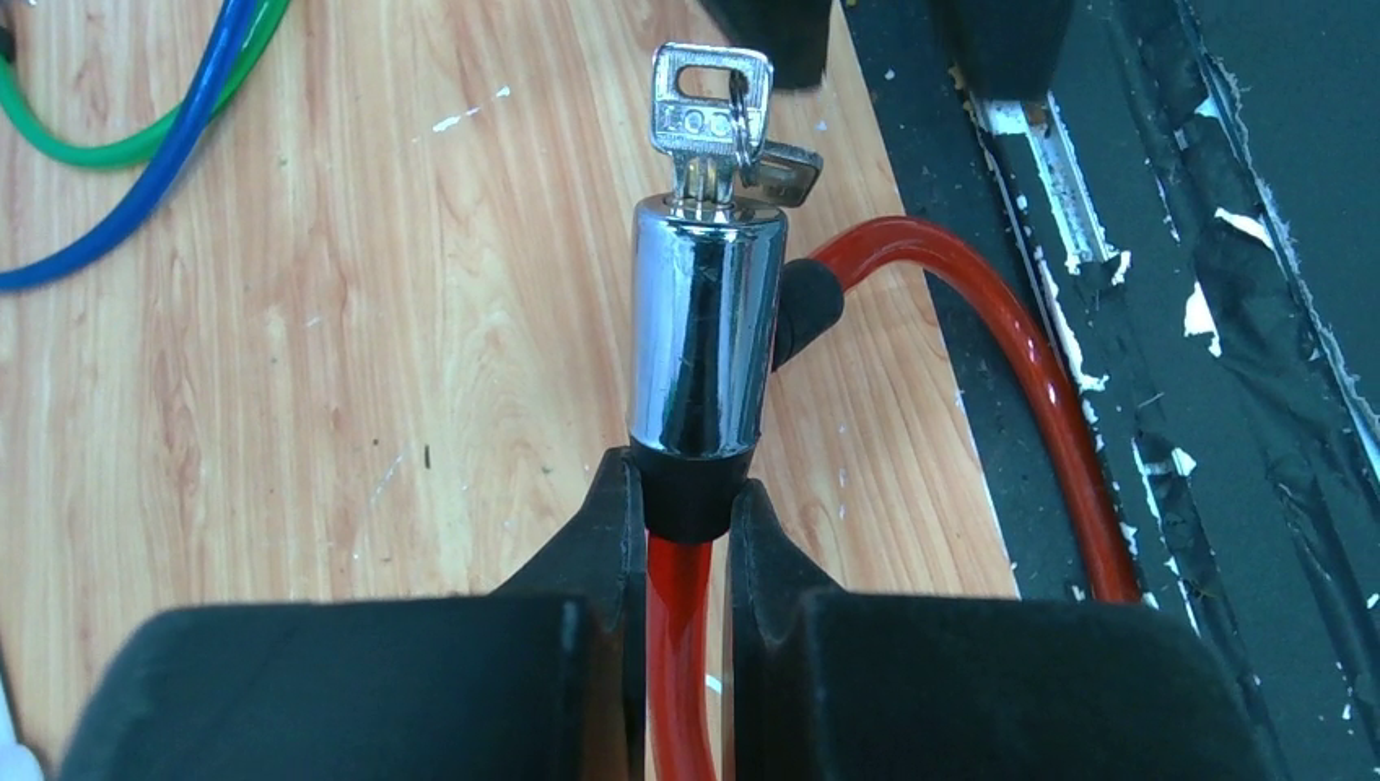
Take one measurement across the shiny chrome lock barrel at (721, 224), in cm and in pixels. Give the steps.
Physical size ~ 8.0 cm
Endpoints: (680, 541), (745, 50)
Size in the image = sqrt((745 - 680)**2 + (541 - 50)**2) = 495 px
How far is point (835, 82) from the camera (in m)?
0.256
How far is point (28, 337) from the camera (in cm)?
41.3
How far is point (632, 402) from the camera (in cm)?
12.0
